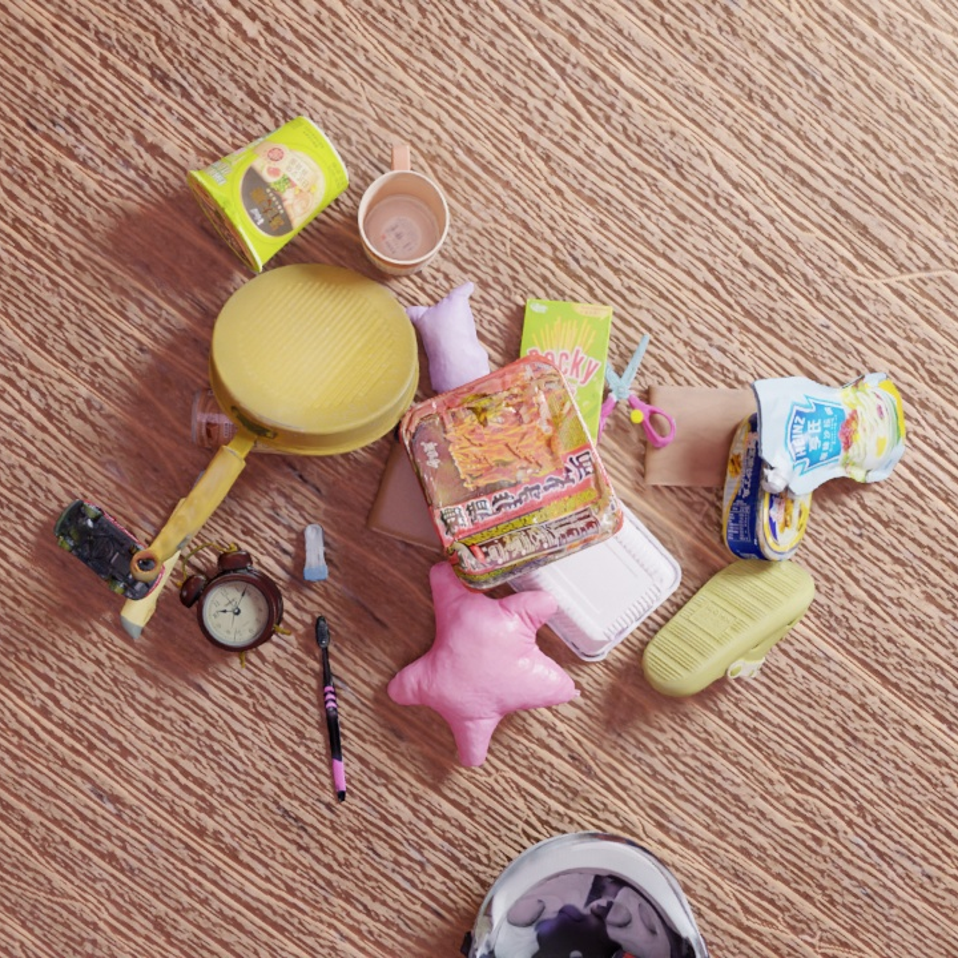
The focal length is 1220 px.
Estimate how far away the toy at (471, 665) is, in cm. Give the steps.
Endpoints: (534, 590), (471, 767)
Real span ≈ 18.2 cm
Span in pixels = √((534 - 471)² + (767 - 590)²) = 188 px
Depth = focal length × real span / span in pixels = 1220 × 18.2 / 188 = 118.1 cm
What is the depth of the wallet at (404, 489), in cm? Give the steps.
Endpoints: (395, 441), (433, 550)
Real span ≈ 11.4 cm
Span in pixels = √((433 - 395)² + (550 - 441)²) = 115 px
Depth = focal length × real span / span in pixels = 1220 × 11.4 / 115 = 120.9 cm
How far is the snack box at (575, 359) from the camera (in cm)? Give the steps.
Endpoints: (607, 306), (594, 440)
Real span ≈ 13.1 cm
Span in pixels = √((607 - 594)² + (440 - 306)²) = 135 px
Depth = focal length × real span / span in pixels = 1220 × 13.1 / 135 = 118.4 cm
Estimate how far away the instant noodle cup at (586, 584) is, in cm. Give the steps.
Endpoints: (548, 627), (650, 532)
Real span ≈ 13.6 cm
Span in pixels = √((650 - 548)² + (627 - 532)²) = 139 px
Depth = focal length × real span / span in pixels = 1220 × 13.6 / 139 = 119.4 cm
